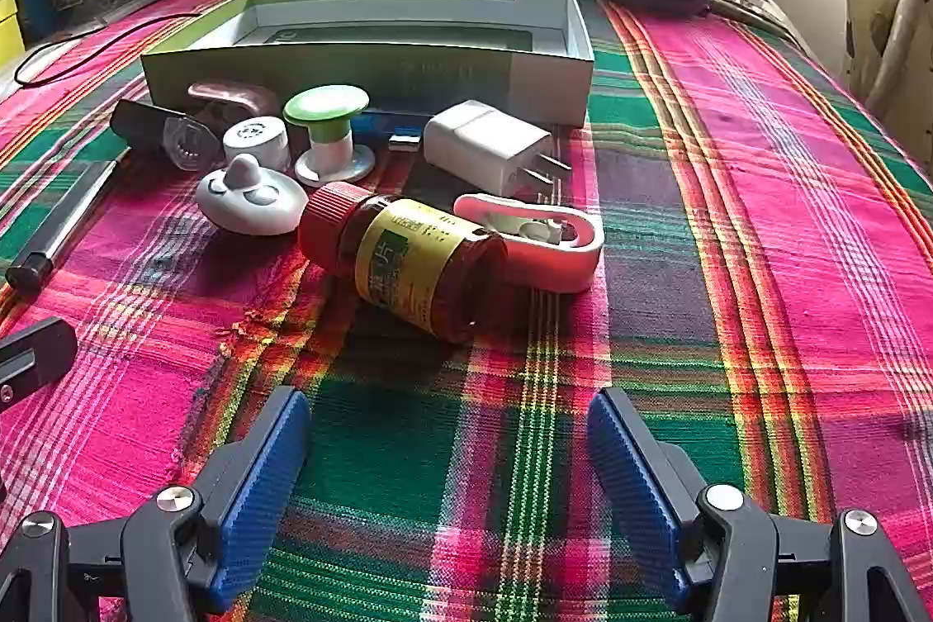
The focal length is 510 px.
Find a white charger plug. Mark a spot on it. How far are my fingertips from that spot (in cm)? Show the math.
Where the fingertips would meet: at (448, 408), depth ≈ 12.9 cm
White charger plug: at (486, 147), depth ≈ 18.1 cm
Forward = object depth - fingertip depth = 18.1 - 12.9 = 5.2 cm
Right of the fingertips ≈ 1.4 cm
Down from the fingertips ≈ -8.0 cm
Straight-line distance = √(forward² + right² + down²) = √(5.2² + 1.4² + (-8.0)²) = 9.6 cm
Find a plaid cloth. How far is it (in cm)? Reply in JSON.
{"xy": [798, 315], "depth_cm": 14.5}
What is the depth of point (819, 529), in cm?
6.1
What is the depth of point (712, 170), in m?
0.21
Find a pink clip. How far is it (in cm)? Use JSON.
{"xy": [555, 244], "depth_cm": 14.7}
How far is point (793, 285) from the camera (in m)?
0.15
